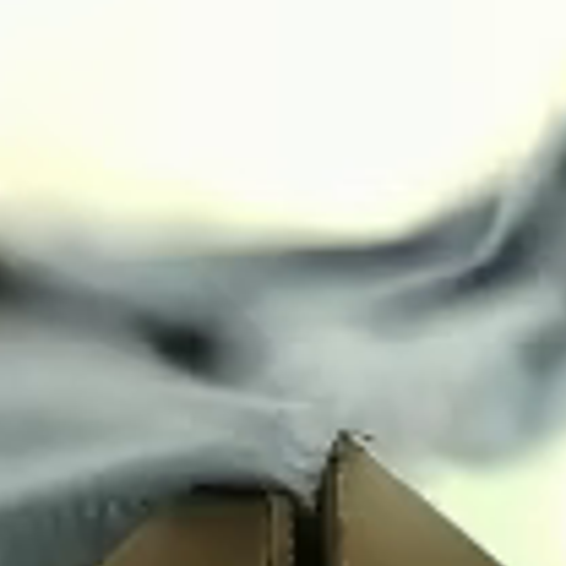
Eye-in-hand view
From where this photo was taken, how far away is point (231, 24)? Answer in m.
Close to 0.717 m.
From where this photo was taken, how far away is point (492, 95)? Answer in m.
Close to 0.875 m.
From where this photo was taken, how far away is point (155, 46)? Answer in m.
Close to 0.673 m.
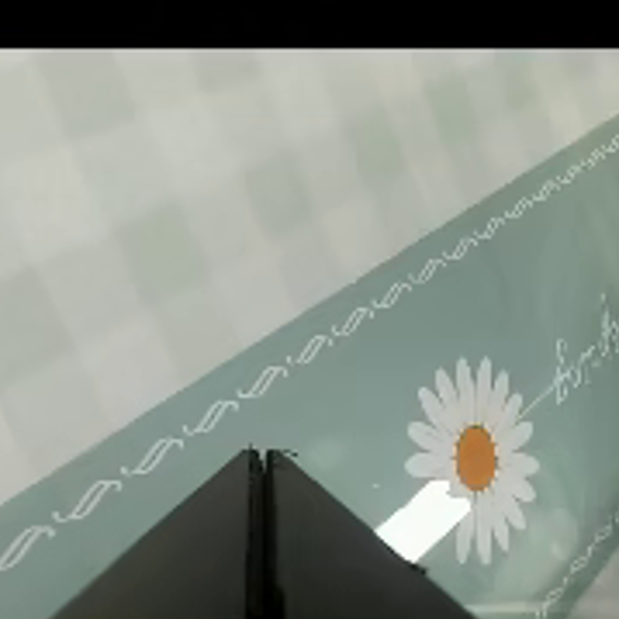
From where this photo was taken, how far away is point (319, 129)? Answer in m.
Close to 0.436 m.
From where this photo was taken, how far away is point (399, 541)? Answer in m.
Close to 0.443 m.
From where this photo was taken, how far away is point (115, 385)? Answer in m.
Close to 0.347 m.
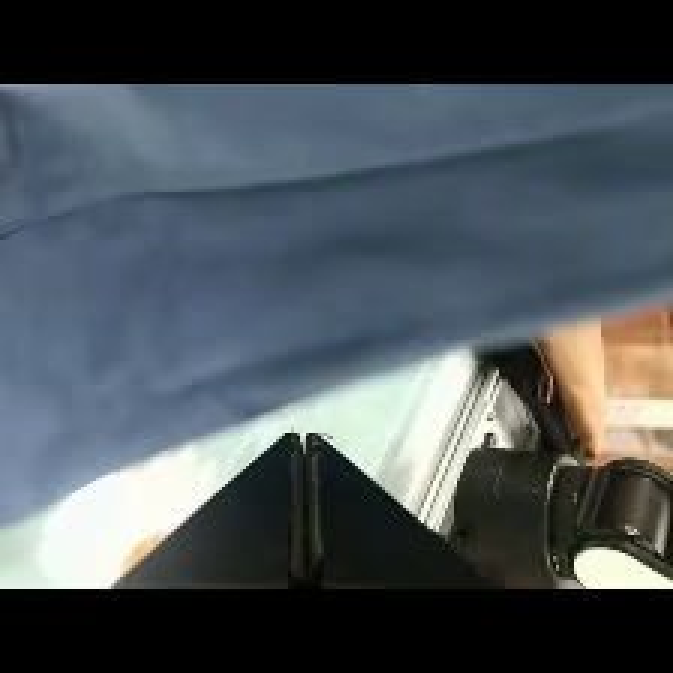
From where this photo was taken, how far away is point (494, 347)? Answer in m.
Close to 0.641 m.
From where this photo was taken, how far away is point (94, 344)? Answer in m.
Close to 0.294 m.
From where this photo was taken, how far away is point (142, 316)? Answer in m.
Close to 0.312 m.
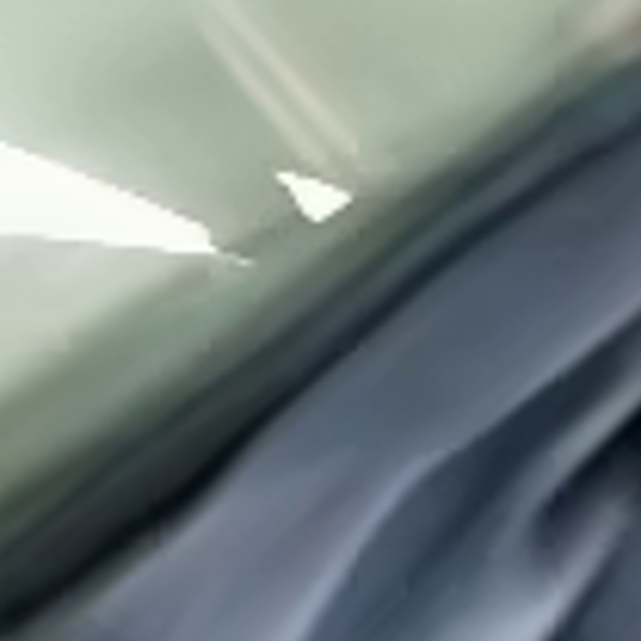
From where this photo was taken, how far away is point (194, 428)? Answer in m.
Close to 0.158 m.
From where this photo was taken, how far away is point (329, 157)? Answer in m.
Close to 0.141 m.
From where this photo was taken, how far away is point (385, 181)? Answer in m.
Close to 0.147 m.
